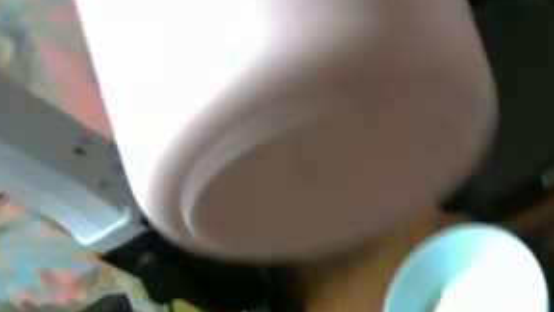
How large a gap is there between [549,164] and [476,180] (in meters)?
0.08

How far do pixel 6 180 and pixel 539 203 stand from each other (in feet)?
1.23

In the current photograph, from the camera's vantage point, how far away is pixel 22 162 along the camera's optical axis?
43.8 cm

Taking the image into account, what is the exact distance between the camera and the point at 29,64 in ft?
3.39

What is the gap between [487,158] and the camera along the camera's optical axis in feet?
1.70

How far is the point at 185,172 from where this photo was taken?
0.10 metres

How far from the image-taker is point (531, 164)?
0.48 meters

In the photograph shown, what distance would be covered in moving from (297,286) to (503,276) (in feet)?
0.67

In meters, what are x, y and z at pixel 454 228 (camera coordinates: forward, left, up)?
(0.491, -0.144, -0.059)

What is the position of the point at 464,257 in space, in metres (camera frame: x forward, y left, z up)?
(0.446, -0.138, -0.075)

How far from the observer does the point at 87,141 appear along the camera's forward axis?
1.552ft

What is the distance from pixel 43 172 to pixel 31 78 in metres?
0.66

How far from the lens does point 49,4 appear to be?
98.2 cm

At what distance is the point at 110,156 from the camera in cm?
48.4

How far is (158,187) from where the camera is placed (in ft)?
0.34

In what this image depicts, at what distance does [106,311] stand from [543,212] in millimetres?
427

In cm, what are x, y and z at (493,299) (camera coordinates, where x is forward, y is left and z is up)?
(42.4, -15.2, -10.1)
